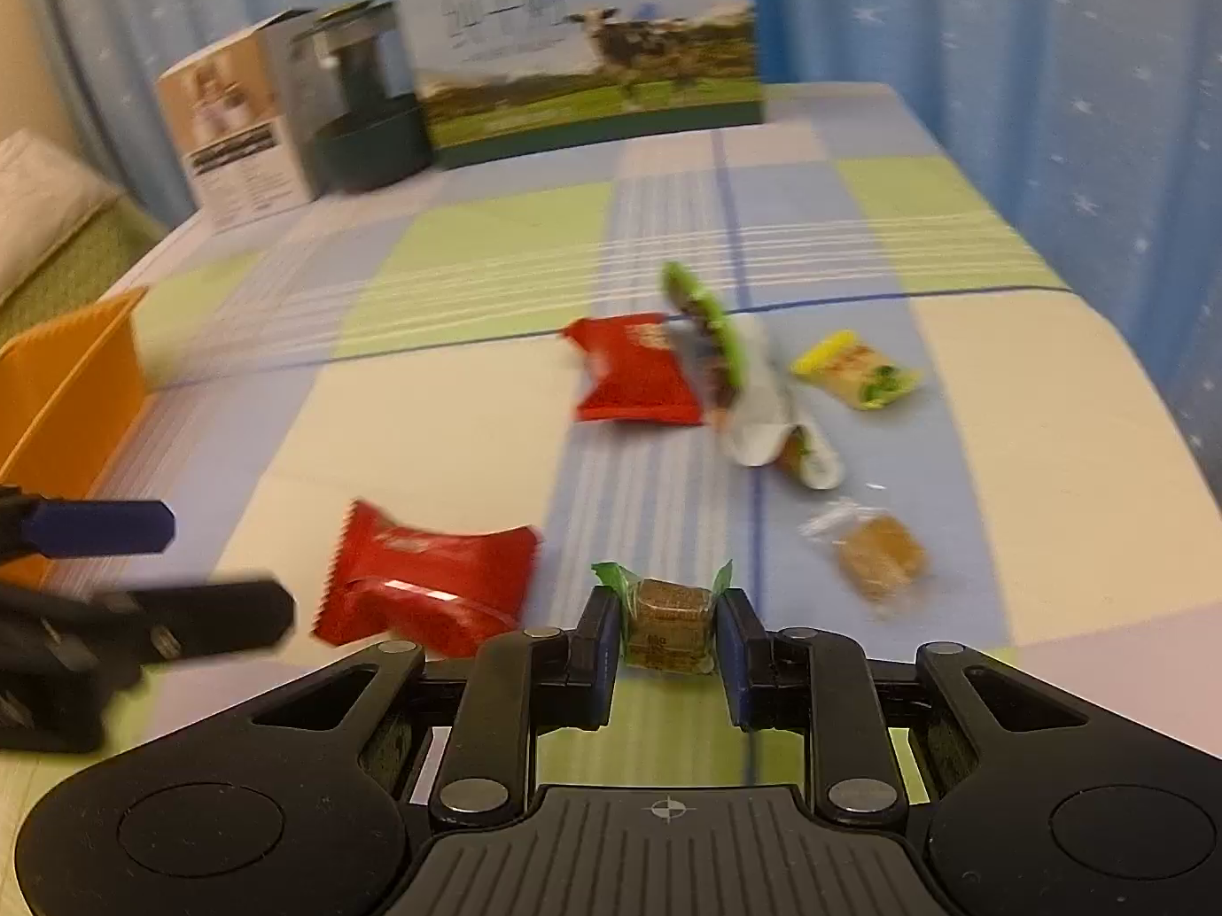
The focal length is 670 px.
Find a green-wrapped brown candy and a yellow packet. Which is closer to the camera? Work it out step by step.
Green-wrapped brown candy: at (667, 619), depth ≈ 13.6 cm
Yellow packet: at (856, 369), depth ≈ 23.9 cm
Comparison: 13.6 < 23.9
Closer to the camera: green-wrapped brown candy
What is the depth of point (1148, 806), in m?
0.046
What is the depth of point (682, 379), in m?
0.251
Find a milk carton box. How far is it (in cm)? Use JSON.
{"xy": [581, 55], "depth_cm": 44.0}
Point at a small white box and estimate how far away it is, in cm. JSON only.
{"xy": [236, 126], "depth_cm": 45.9}
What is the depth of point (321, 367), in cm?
31.5
